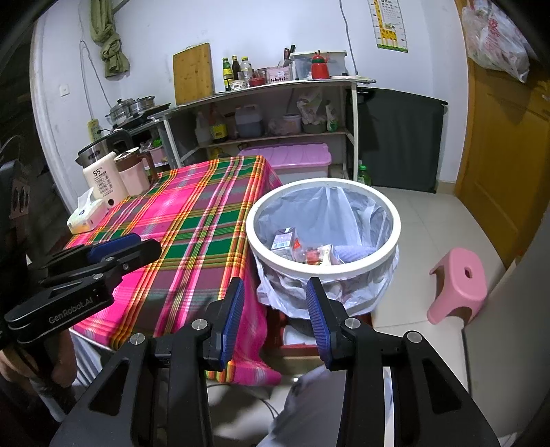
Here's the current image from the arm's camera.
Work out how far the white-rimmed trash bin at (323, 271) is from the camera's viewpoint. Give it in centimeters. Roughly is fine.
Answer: 23 cm from the camera.
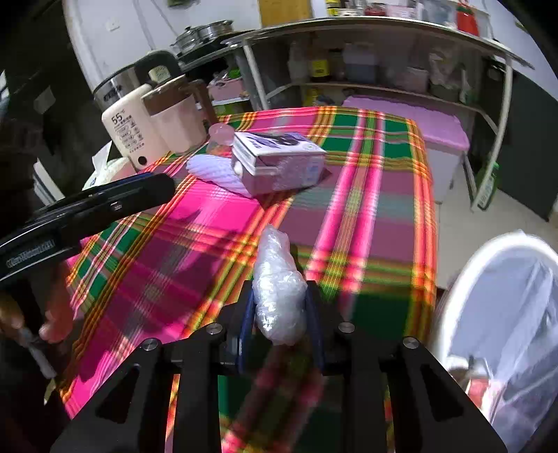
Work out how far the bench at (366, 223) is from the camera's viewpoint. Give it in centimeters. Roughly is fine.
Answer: 16 cm from the camera.
